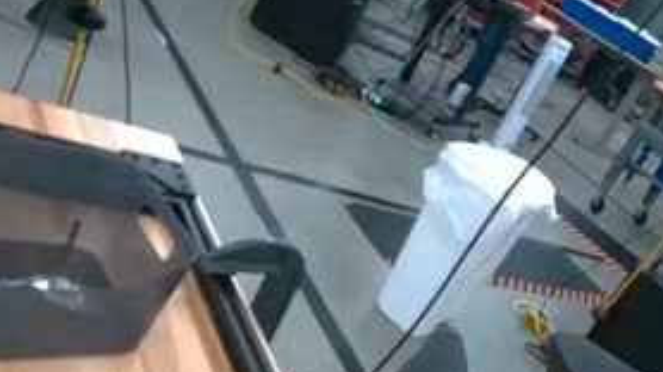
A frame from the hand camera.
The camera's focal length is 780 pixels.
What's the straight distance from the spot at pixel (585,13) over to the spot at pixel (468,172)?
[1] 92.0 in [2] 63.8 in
[1]
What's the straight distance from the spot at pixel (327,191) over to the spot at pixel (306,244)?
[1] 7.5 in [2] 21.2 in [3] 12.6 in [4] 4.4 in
[2]
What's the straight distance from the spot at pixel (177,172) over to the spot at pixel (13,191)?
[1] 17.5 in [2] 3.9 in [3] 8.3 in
[3]
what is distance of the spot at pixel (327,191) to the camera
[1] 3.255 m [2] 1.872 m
[1]
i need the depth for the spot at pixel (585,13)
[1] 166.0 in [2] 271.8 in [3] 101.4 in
[1]
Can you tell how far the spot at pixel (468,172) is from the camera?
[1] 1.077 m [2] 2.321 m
[2]
